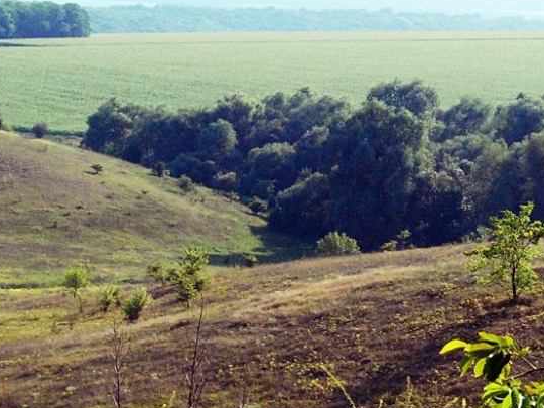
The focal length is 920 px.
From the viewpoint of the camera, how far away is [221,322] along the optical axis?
128ft

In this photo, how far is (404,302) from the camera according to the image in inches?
1478

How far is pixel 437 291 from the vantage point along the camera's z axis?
38.3 m

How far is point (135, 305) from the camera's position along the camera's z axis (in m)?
46.1

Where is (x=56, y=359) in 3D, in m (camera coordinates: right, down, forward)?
(-8.51, 6.15, 37.02)

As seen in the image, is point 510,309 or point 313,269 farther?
point 313,269

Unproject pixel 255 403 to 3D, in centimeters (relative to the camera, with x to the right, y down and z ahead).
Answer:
(-51, 624, 2892)

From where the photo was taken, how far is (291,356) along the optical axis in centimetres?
3312

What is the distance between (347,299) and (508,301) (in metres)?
7.07

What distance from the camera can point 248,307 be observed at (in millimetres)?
41577

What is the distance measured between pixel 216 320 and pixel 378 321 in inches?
296

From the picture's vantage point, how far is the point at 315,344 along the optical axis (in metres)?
34.0

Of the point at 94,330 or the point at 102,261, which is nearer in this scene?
the point at 94,330

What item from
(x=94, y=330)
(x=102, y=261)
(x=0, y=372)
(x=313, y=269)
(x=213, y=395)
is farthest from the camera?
(x=102, y=261)

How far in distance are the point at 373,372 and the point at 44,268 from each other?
47.9 meters

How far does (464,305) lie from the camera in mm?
35953

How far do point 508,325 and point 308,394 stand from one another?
8161mm

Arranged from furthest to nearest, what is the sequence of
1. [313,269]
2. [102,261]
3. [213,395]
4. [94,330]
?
[102,261]
[313,269]
[94,330]
[213,395]

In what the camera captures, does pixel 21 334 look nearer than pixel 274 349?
No

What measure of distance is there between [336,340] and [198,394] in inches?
1134

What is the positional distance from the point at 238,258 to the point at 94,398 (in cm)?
4888

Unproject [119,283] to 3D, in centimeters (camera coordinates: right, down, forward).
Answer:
(-1104, 577, 6739)

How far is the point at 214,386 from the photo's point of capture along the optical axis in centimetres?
3106
